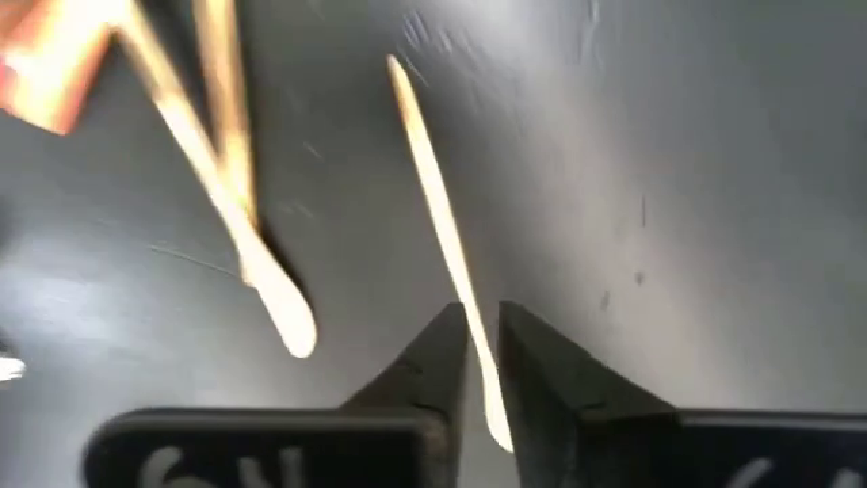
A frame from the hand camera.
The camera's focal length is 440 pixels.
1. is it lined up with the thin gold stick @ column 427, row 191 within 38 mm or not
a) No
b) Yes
b) Yes
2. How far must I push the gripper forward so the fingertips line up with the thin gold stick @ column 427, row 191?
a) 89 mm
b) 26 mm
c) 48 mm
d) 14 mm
a) 89 mm
